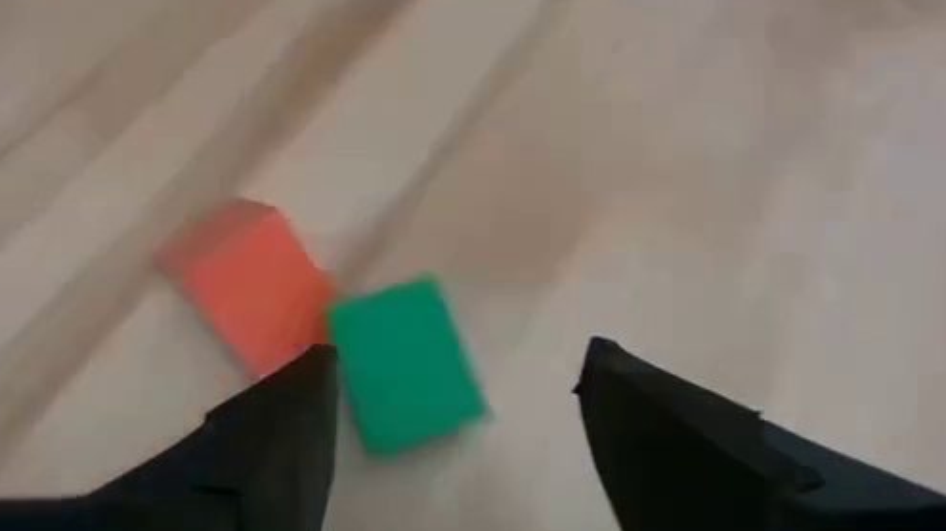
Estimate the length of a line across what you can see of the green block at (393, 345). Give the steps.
True size ≈ 3.8 cm
Edges: (374, 293), (430, 442)
Apparent size = √((430 − 374)² + (442 − 293)²) = 159 px
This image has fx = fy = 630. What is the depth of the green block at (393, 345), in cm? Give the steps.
Depth = focal length × true size ÷ apparent size = 630 × 3.8 ÷ 159 = 15.1 cm
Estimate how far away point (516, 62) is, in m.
0.221
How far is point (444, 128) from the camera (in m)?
0.206
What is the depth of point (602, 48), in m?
0.225
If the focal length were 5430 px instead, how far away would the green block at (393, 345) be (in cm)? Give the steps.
Depth = focal length × true size ÷ apparent size = 5430 × 3.8 ÷ 159 = 129.8 cm
